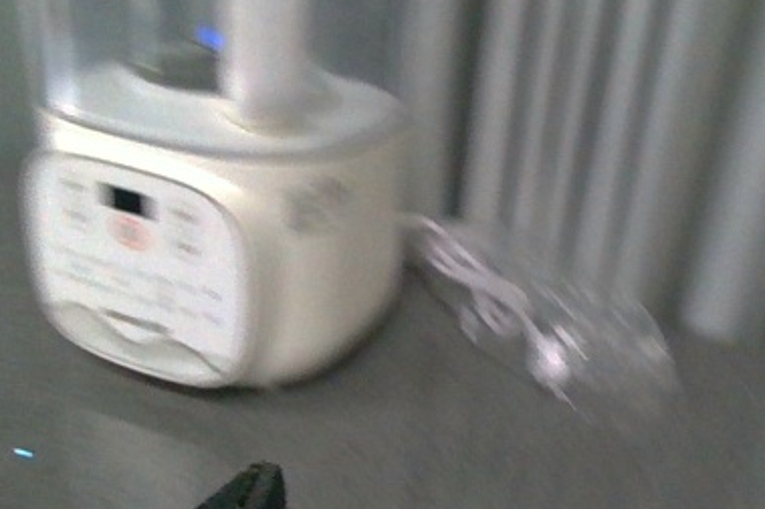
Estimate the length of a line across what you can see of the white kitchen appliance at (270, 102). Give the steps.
Actual size ≈ 22.0 cm
Edge pixels: (47, 101), (399, 103)
Size in pixels = √((399 − 47)² + (103 − 101)²) = 352 px
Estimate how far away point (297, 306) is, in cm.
49.5
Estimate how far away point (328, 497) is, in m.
0.46
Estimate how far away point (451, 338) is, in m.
0.64
